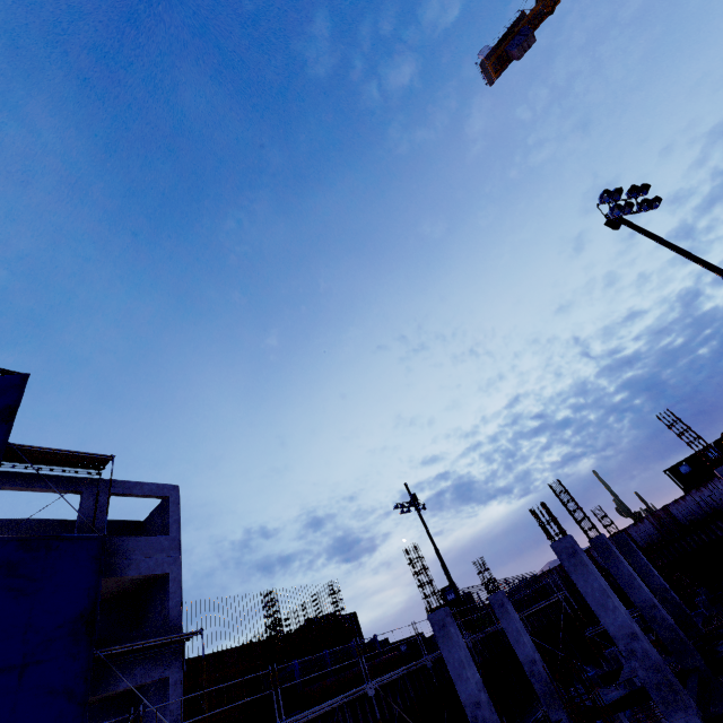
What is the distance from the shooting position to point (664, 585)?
15945mm

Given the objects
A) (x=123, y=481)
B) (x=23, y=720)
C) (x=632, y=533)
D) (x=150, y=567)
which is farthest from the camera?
(x=632, y=533)

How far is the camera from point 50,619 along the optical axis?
40.4 ft

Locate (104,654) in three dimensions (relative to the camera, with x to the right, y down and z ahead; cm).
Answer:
(-941, 1073, 1323)

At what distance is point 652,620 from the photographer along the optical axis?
1238cm

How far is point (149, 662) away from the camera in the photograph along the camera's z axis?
48.2 ft

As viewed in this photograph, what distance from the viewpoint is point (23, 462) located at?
52.6 feet

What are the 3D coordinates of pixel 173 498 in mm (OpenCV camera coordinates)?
(-10447, 7623, 20078)

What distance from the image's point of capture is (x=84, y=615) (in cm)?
1297

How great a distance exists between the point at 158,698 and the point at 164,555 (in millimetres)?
5516

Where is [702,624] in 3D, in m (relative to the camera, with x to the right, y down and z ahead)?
(16.27, 12.54, 17.27)

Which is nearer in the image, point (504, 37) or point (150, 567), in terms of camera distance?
point (150, 567)

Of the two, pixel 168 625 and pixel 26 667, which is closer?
pixel 26 667

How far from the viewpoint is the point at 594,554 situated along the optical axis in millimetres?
35219

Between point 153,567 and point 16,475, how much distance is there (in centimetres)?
723

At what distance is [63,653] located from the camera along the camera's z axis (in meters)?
12.0

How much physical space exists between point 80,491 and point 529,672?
69.0ft

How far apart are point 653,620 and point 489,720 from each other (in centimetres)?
672

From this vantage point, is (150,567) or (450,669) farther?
(150,567)

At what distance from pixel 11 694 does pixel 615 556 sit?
796 inches

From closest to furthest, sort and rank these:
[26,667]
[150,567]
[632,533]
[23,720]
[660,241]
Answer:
[23,720] < [26,667] < [660,241] < [150,567] < [632,533]

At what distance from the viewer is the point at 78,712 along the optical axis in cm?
1134

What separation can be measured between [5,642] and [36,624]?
2.63ft
